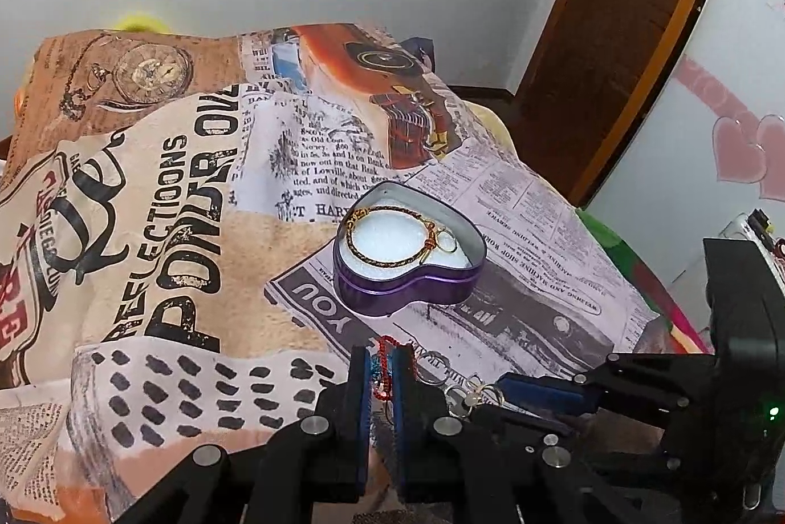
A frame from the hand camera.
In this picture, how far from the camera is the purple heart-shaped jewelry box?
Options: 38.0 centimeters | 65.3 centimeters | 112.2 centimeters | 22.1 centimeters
22.1 centimeters
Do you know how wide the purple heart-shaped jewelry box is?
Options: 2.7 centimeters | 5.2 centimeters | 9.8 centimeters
9.8 centimeters
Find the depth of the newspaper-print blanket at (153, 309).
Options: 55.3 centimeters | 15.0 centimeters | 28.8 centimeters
15.0 centimeters
